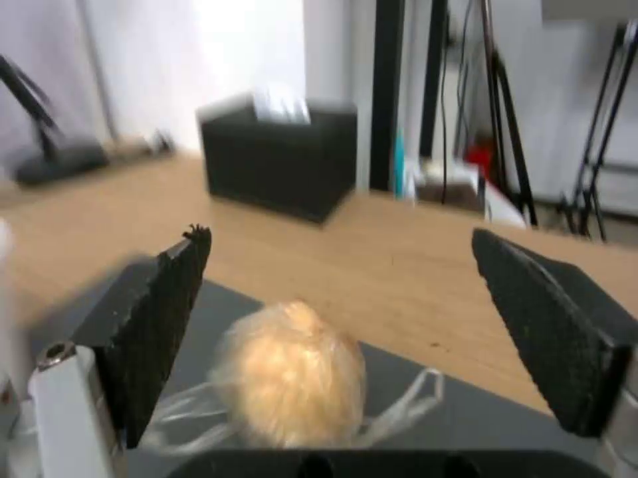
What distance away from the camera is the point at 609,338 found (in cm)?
7.1

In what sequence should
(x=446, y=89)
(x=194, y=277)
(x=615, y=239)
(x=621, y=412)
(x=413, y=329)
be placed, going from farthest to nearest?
1. (x=615, y=239)
2. (x=446, y=89)
3. (x=413, y=329)
4. (x=194, y=277)
5. (x=621, y=412)

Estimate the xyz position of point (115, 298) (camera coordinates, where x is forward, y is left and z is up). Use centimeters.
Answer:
(8.2, 5.2, -1.2)

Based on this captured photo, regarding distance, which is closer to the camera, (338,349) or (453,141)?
(338,349)

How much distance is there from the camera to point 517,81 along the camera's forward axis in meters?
2.246

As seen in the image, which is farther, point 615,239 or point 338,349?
point 615,239

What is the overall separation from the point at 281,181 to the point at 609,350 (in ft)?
1.311

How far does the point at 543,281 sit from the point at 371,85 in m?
0.731

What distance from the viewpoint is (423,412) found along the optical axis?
0.227 metres

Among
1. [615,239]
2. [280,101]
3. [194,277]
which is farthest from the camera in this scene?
[615,239]

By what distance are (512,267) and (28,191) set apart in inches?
29.11

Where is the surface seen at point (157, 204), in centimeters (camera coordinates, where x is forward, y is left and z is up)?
(51.2, 25.7, 4.0)

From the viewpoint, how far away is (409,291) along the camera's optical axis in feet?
1.092

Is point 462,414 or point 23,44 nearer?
point 462,414

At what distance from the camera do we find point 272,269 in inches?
14.47

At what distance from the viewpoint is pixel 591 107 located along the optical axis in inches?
82.88

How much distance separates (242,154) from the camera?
461 mm

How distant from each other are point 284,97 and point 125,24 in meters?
0.440

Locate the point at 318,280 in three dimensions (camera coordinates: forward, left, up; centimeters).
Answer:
(35.0, 0.1, -3.5)

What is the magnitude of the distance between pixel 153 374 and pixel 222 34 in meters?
0.581

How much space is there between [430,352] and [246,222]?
0.283 m

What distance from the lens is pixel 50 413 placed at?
60mm

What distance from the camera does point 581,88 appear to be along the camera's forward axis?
2.098 m
